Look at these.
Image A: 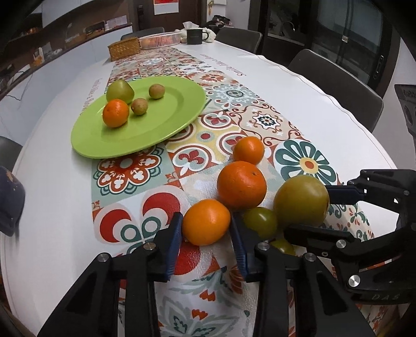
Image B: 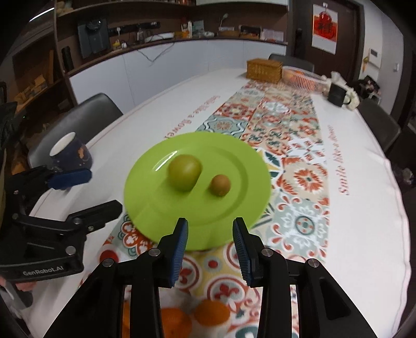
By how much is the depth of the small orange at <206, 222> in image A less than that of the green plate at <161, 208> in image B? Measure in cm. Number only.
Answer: 11.0
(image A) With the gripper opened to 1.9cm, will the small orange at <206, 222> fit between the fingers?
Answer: no
